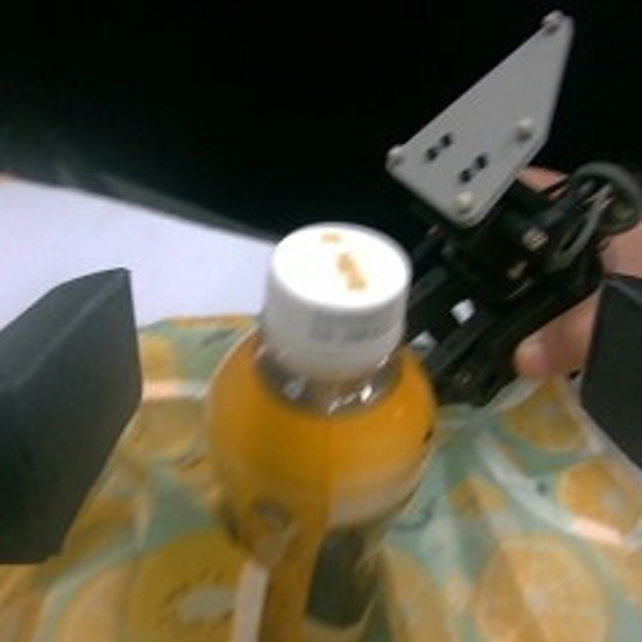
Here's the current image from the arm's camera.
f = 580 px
**Question:** What would you say the width of the cap is (metres)?
**Answer:** 0.029 metres

**Question:** If I'm looking through this camera, how far away is the cloth at (522, 549) (metres)?
**Answer:** 0.211 metres

**Question:** what depth is the cap at
Answer in metres.
**Answer:** 0.117 metres

